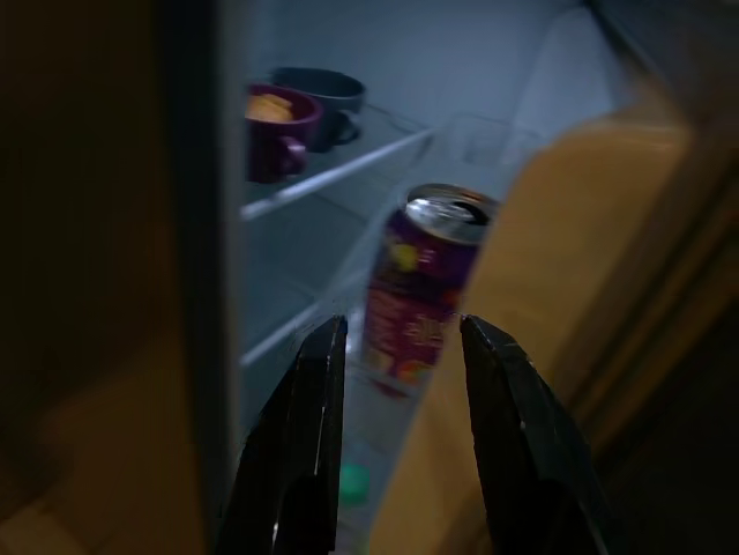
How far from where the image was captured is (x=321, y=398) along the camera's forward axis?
0.257 feet

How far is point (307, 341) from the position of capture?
0.320 ft

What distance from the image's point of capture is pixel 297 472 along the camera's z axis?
67 mm

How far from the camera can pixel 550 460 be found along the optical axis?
0.07 metres

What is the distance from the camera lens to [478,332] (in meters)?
0.10

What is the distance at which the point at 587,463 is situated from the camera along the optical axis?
68 mm
